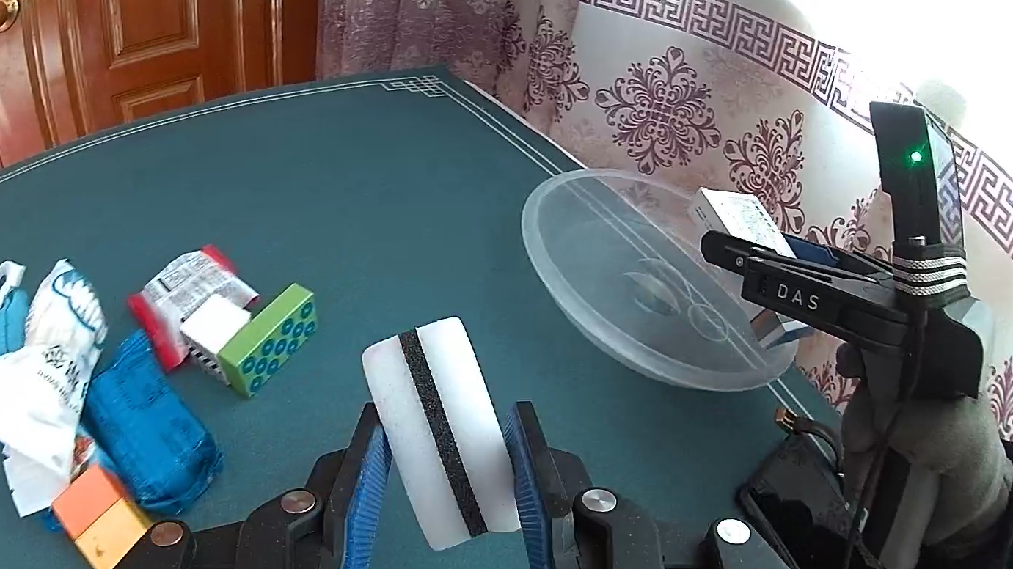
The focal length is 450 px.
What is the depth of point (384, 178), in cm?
37.0
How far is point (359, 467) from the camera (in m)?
0.086
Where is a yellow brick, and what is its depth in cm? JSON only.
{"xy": [113, 534], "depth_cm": 12.2}
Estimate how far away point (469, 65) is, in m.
0.594
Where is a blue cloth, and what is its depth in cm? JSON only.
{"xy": [166, 455], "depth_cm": 16.0}
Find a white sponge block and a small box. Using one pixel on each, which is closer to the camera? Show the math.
White sponge block: pixel (431, 396), depth: about 11.0 cm
Small box: pixel (260, 350), depth: about 20.7 cm
Comparison: 11.0 < 20.7
Answer: white sponge block
